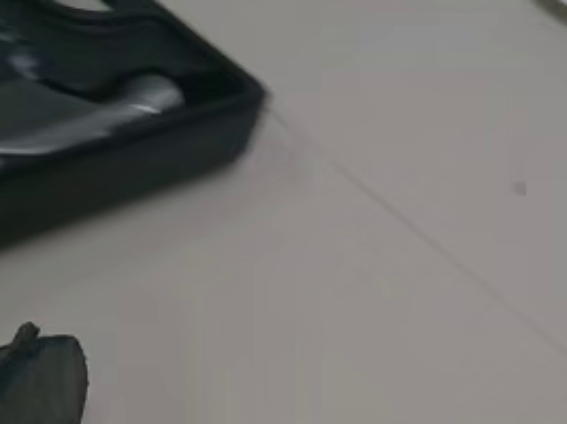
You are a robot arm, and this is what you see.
Prompt: distance from camera to the point at <514, 284> (mm)? A rough figure will do.
Response: 323 mm

Prompt: What's the 3D distance the point at <203, 194> to the point at <533, 318> (mm)? A rough figure will do.
Response: 133 mm

Prompt: Give an estimate of the distance between the point at <79, 126> and the point at <7, 58>. Report lengths in mm. A rough figure will do.
Response: 44 mm

Prompt: distance camera the point at <463, 207>
Report lengths in mm. A rough figure will do.
Response: 354 mm

Prompt: Say whether the point at <79, 126> is located less than 100 mm from the camera that shot this.
Response: Nope

Prompt: Depth estimate for the point at <7, 58>, please. Report lengths in mm. A rough figure will do.
Response: 305 mm

Prompt: Does the point at <533, 318> sit beyond the 600 mm mark from the camera?
Response: Nope

